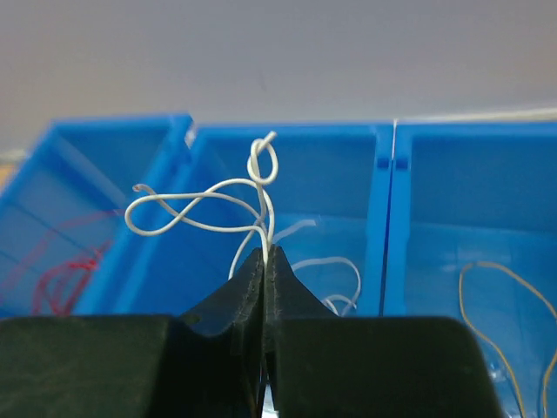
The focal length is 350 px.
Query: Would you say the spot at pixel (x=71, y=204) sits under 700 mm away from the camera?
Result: Yes.
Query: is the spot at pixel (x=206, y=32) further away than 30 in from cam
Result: No.
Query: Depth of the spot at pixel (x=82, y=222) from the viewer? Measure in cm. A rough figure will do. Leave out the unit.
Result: 33
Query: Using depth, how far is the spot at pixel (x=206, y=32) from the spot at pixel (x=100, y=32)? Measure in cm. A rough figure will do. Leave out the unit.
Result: 11
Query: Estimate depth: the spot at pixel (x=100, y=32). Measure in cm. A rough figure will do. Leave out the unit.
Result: 35
